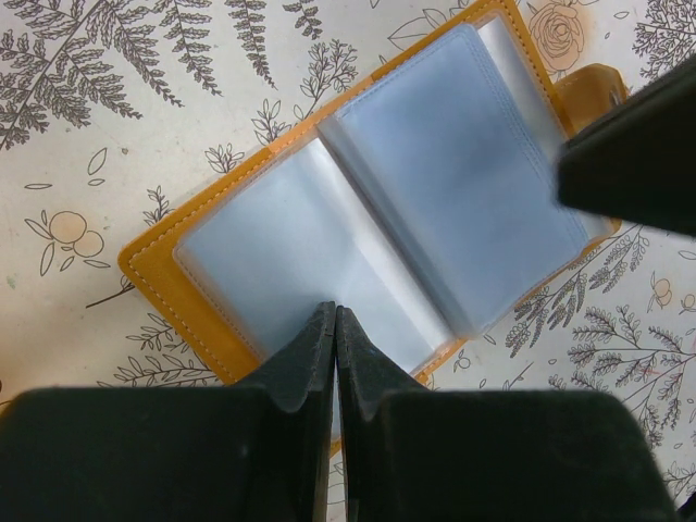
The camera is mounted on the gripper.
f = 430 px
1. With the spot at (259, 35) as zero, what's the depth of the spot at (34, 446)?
-107 mm
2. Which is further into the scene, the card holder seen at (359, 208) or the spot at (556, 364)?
The spot at (556, 364)
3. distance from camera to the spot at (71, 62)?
124 mm
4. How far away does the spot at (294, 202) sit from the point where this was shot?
141 mm
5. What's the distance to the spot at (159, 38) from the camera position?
130 mm
